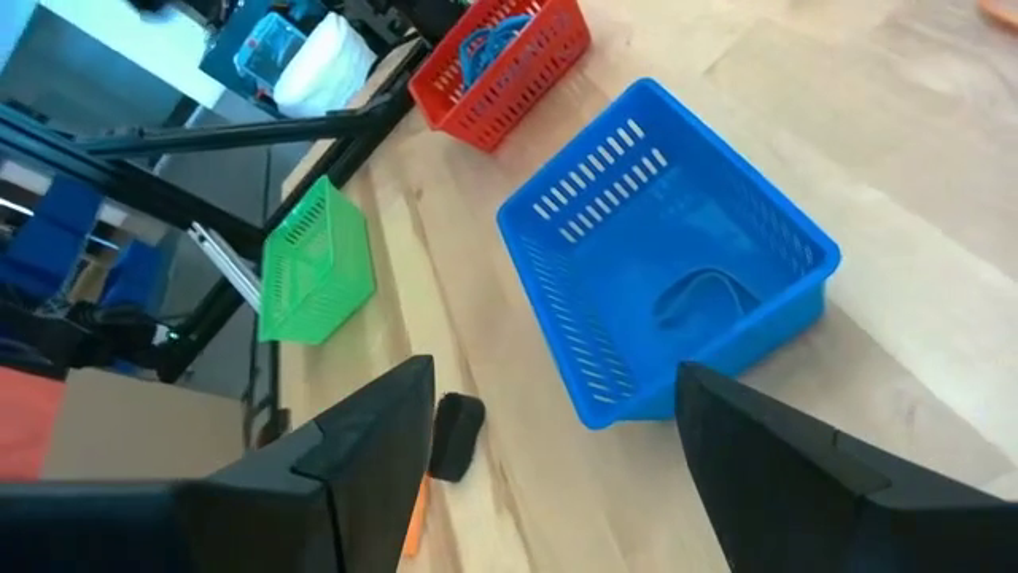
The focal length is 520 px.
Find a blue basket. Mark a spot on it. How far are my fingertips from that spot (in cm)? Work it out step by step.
Where the fingertips would meet: pixel (561, 378), depth: about 10.9 cm
Blue basket: pixel (668, 272), depth: about 27.6 cm
Forward = object depth - fingertip depth = 27.6 - 10.9 = 16.7 cm
Right of the fingertips: about 7.4 cm
Down from the fingertips: about -2.8 cm
Distance = sqrt(forward^2 + right^2 + down^2) = sqrt(16.7^2 + 7.4^2 + (-2.8)^2) = 18.5 cm
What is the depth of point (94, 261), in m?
3.60
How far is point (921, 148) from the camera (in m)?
0.22
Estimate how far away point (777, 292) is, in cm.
23.5
